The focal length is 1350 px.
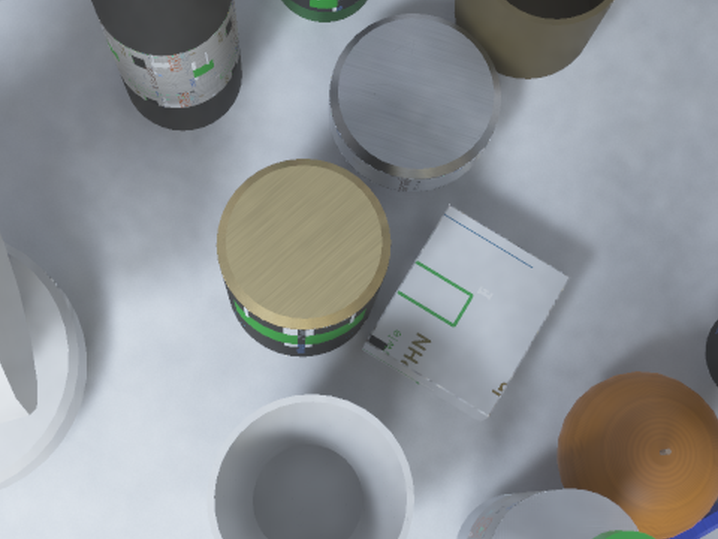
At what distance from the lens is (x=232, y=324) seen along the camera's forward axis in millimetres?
673

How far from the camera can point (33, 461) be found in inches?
24.86

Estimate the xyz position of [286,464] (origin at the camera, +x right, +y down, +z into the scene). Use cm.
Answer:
(-3.5, 9.5, 65.8)

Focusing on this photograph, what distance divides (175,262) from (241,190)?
115mm

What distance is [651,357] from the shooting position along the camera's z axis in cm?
68.1

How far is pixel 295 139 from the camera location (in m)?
0.69

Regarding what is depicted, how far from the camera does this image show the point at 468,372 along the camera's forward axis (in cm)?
64.2

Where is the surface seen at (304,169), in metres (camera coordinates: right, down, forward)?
(-0.023, -0.042, 0.576)

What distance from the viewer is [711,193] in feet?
2.29

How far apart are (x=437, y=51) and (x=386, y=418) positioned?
0.600 feet

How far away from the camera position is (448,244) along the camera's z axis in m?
0.65

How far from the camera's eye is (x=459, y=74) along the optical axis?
66.5 centimetres
